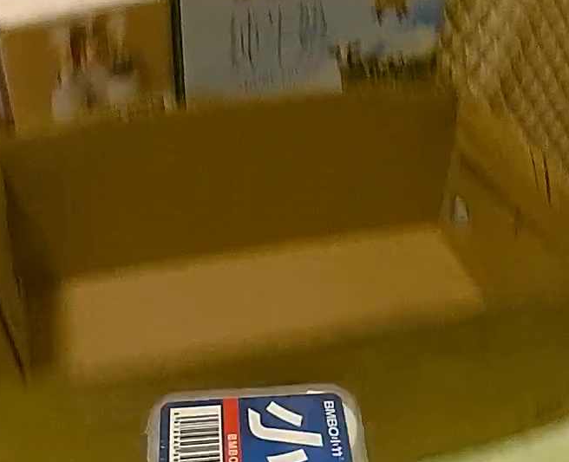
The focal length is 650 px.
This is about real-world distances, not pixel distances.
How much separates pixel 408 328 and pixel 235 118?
0.696ft

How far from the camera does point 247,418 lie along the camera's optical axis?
15.2 cm

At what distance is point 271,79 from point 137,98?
4.58 inches

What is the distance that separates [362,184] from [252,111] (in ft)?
0.352

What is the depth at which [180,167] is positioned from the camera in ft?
1.406

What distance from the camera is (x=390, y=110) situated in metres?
0.447

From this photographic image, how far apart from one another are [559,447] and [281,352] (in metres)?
0.220

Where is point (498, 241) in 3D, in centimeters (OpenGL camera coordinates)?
(14.6, -0.4, -42.9)

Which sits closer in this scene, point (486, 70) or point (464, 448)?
point (464, 448)

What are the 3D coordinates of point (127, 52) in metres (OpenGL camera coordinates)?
(-0.116, 0.138, -0.469)

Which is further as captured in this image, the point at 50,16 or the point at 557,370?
the point at 50,16

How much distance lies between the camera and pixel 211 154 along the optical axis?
1.409ft

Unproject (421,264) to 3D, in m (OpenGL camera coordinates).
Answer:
(0.104, -0.024, -0.487)

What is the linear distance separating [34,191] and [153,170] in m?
0.081

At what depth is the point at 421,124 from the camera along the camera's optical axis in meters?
0.460

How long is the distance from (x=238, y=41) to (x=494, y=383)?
1.094 ft

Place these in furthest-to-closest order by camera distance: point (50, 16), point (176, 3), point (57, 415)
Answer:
1. point (176, 3)
2. point (50, 16)
3. point (57, 415)

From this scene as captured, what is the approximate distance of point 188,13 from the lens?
470 mm

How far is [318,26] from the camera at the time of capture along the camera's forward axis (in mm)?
534

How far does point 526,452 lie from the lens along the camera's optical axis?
13.96 inches

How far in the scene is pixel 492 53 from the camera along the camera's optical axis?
756 millimetres

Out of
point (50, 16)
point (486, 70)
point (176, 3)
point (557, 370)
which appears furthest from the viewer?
point (486, 70)
